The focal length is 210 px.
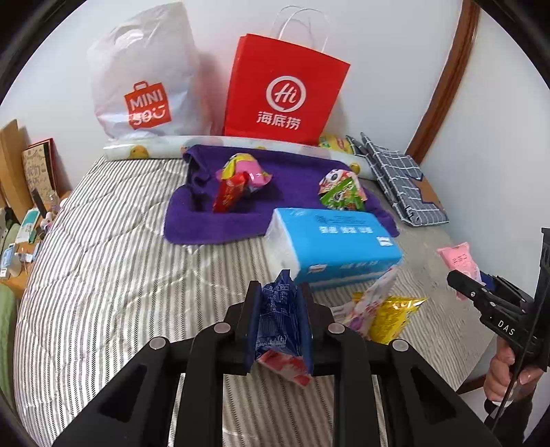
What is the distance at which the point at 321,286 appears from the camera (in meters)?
0.233

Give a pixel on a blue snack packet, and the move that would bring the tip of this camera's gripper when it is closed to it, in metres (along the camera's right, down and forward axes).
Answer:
[278, 320], offset (0.000, 0.014, -0.017)

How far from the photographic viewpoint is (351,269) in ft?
0.717

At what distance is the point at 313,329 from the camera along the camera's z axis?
0.247 feet

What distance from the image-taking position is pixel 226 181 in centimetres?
22.9

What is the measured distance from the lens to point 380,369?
2.38 inches

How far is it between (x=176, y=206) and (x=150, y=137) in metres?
0.230

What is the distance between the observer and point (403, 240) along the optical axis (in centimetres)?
37.2

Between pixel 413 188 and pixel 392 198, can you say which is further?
pixel 413 188

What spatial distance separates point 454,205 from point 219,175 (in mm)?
730

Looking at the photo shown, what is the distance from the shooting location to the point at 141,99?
0.907 feet

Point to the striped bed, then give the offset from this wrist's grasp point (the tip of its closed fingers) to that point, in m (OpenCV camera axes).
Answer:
(103, 275), offset (-0.195, 0.011, 0.042)

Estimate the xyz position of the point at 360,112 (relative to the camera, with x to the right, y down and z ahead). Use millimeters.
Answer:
(254, -378, 546)

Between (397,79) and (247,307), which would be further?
(397,79)

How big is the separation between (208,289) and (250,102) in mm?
376

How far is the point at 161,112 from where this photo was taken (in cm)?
30.8

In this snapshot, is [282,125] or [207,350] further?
[282,125]

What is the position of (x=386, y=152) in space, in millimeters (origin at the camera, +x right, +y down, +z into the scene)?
(348, -263, 587)

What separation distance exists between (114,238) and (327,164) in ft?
1.429
